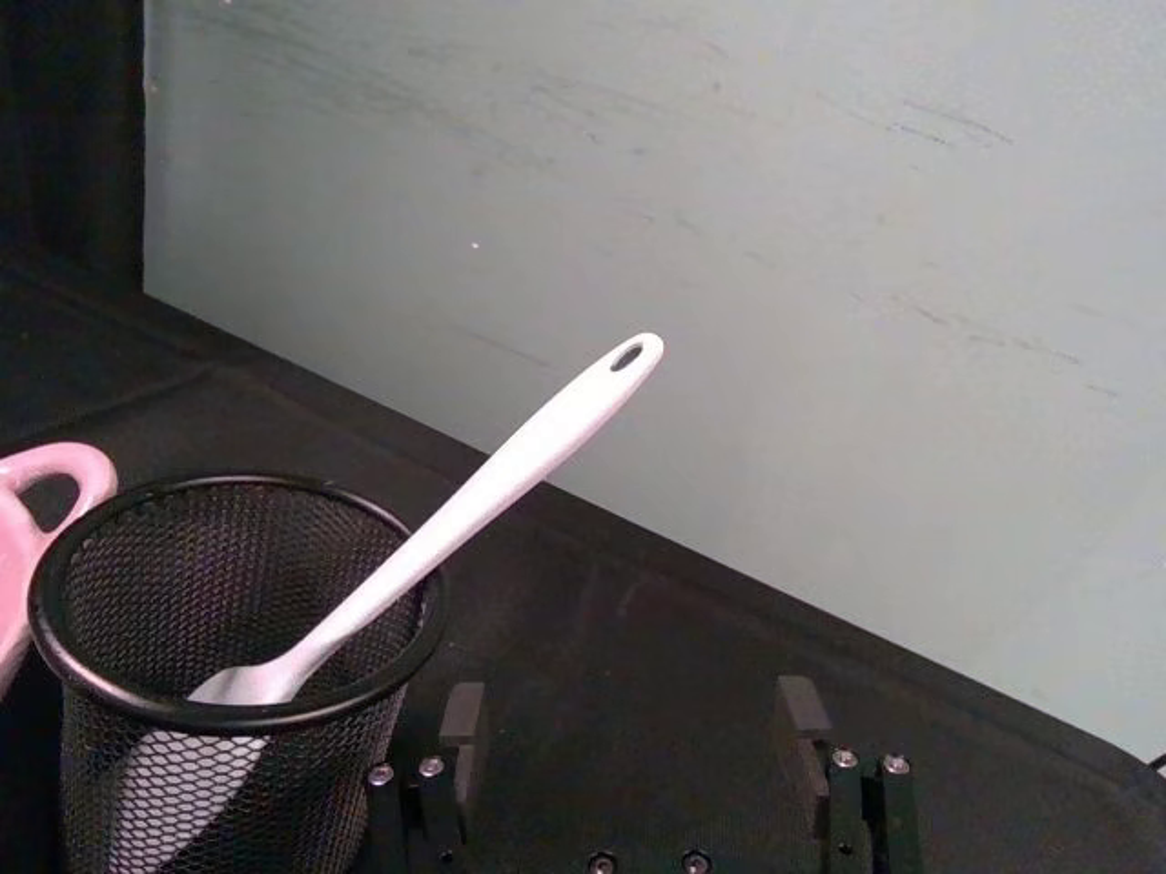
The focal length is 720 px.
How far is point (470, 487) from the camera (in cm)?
19.4
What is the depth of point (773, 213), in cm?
63.7
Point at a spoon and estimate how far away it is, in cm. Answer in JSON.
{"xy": [152, 833], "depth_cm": 15.7}
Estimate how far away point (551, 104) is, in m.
0.661
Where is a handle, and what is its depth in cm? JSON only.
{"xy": [602, 390], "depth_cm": 19.3}
